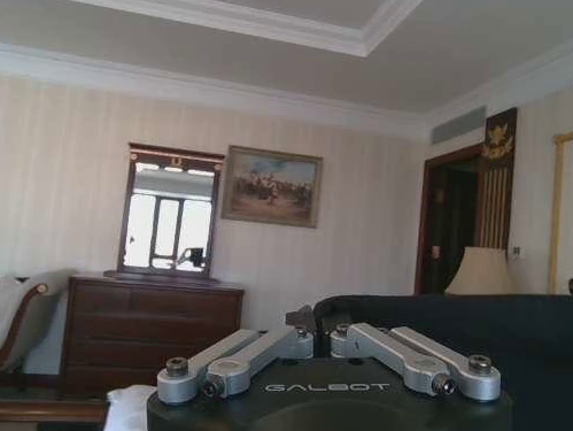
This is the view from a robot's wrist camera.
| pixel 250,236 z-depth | 3.7 meters |
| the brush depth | Not visible |
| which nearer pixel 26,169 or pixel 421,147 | Pixel 26,169 |
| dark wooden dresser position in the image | 151,330 |
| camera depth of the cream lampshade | 2.6 meters |
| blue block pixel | No blue block in view |
